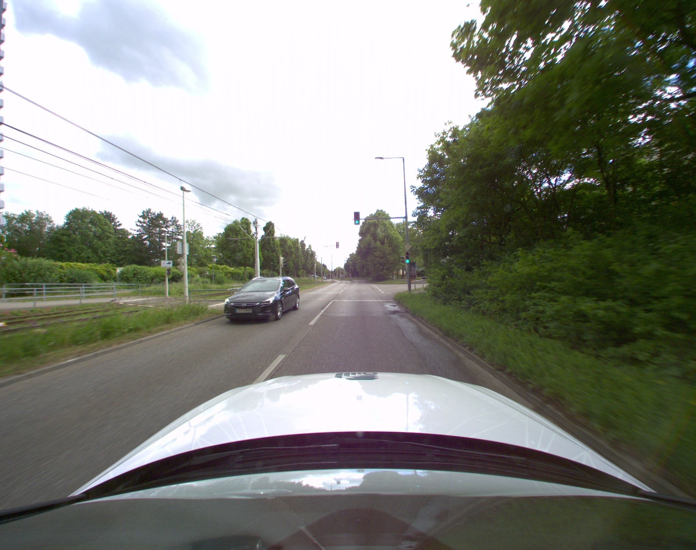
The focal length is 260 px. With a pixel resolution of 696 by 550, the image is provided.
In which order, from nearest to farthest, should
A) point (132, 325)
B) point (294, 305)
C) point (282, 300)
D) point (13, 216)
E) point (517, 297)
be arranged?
point (517, 297)
point (132, 325)
point (282, 300)
point (294, 305)
point (13, 216)

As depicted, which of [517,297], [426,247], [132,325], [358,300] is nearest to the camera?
[517,297]

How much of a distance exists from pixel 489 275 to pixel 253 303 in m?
7.01

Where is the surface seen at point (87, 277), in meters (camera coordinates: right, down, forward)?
(-20.97, 0.29, 20.59)

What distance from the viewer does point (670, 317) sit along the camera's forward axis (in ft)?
12.2

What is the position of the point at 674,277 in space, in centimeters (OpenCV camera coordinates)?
(421, 5, 341)

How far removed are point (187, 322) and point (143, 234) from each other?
81.9 m

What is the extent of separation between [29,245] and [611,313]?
341ft

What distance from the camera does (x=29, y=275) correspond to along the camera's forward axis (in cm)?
1715

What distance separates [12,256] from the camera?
17.0m

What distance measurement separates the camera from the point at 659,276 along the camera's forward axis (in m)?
3.23

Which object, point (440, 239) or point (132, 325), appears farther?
point (440, 239)

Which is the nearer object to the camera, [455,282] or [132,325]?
[132,325]

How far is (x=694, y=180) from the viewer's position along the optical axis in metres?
9.04

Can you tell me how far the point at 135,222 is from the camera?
240 ft

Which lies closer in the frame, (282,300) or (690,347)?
(690,347)

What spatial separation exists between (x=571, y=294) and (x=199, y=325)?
940 centimetres

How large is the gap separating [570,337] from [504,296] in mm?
1381

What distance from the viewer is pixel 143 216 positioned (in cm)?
7389

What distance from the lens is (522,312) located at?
5188mm

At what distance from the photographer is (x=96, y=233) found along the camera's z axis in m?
66.7

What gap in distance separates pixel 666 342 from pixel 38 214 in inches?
4335

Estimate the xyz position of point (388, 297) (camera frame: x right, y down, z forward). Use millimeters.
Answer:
(2407, 1613, 17477)
